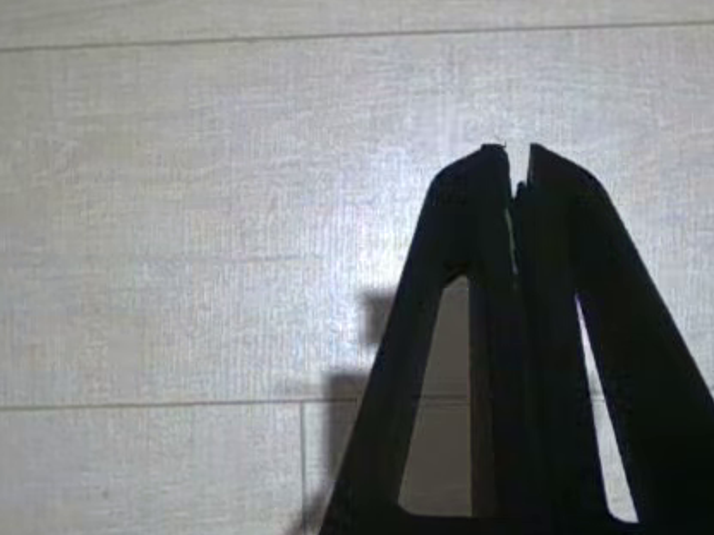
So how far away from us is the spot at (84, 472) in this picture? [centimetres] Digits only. 61.1
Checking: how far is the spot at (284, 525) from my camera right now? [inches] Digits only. 23.7
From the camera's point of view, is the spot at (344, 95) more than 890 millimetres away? no
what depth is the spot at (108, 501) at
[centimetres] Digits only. 60.9
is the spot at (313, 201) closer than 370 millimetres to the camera no
